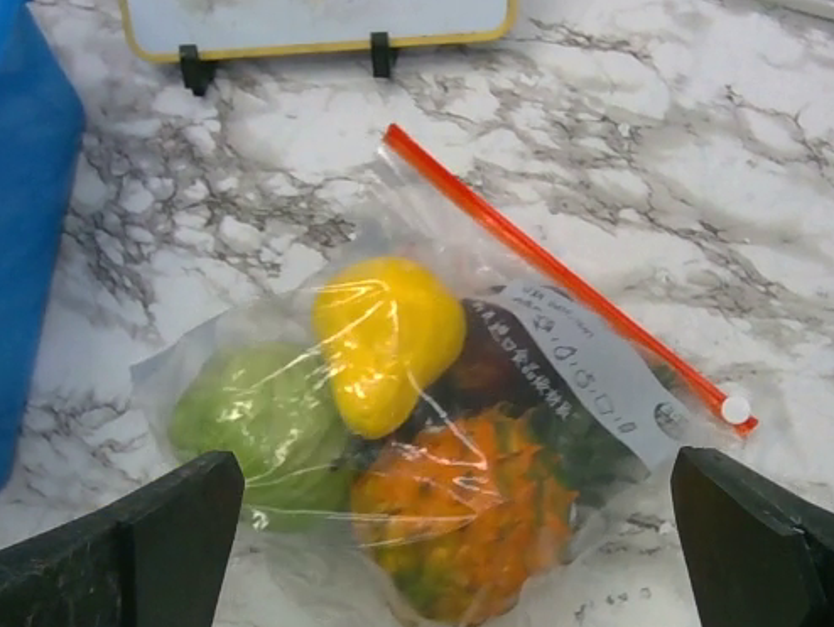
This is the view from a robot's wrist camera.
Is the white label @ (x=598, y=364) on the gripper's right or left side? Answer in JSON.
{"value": "right"}
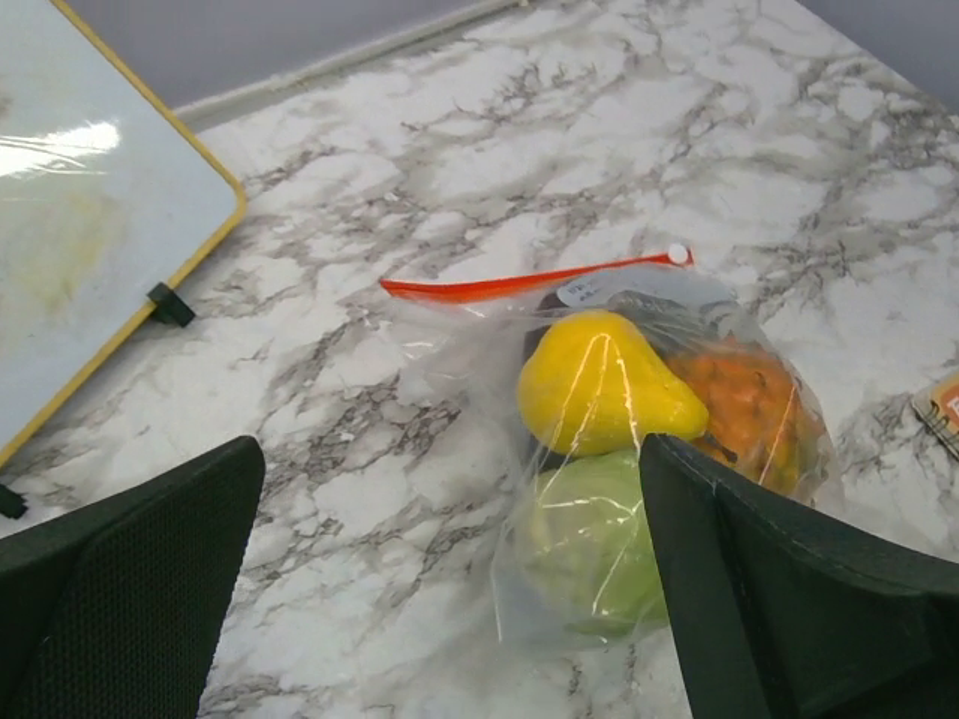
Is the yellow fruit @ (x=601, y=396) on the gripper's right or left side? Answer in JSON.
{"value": "right"}
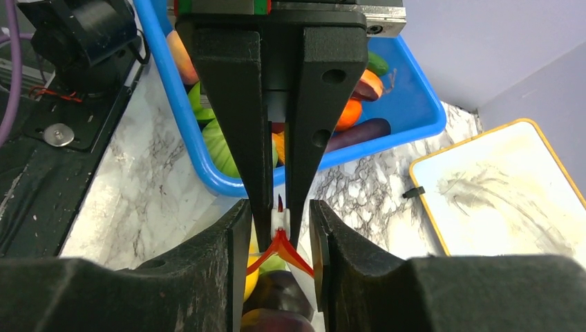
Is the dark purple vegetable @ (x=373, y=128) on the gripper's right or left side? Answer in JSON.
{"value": "right"}
